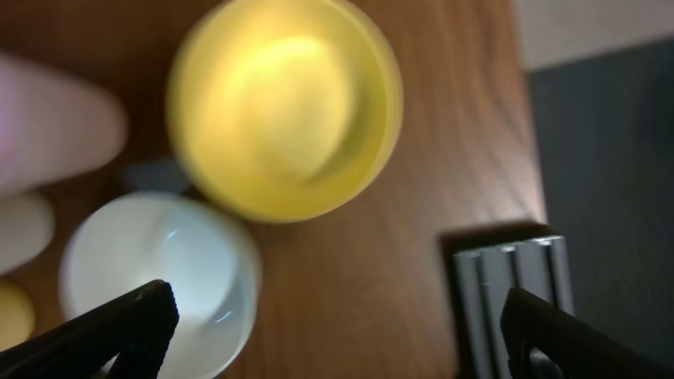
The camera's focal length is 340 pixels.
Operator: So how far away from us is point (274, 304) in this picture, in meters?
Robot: Around 0.235 meters
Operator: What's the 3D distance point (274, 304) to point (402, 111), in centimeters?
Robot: Around 15.4 centimeters
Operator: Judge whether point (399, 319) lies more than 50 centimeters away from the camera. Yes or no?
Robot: No
